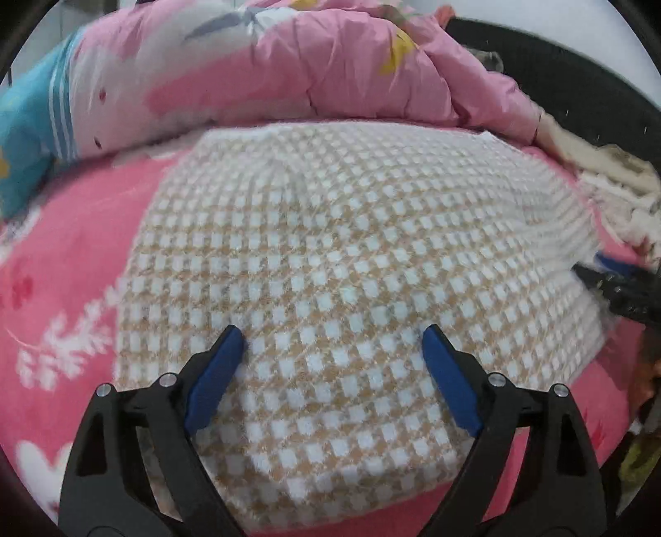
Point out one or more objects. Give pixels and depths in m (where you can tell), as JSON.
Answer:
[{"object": "pink flowered quilt", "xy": [289, 70], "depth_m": 0.271}, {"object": "blue pillow", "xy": [25, 136]}, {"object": "pink bed sheet", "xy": [79, 269]}, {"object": "dark headboard", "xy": [578, 66]}]

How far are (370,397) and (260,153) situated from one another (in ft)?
0.570

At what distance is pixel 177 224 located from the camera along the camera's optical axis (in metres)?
0.121

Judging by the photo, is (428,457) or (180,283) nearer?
(428,457)

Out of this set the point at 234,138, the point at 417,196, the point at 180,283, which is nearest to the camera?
the point at 180,283

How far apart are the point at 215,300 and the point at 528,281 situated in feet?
0.543

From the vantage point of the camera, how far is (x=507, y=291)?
0.110 metres

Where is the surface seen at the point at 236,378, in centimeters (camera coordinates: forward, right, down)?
(9.0, -3.9, 4.7)

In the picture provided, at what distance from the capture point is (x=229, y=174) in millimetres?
155

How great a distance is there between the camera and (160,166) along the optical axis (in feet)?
0.865

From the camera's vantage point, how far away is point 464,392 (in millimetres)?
66

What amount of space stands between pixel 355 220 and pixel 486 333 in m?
0.089

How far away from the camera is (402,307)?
0.109 meters

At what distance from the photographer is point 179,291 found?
0.340ft

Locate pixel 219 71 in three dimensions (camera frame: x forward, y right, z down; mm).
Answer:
(240, -148, -254)

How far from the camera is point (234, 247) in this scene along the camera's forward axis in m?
0.123

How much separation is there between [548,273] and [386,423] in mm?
132

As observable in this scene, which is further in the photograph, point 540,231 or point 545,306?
point 540,231
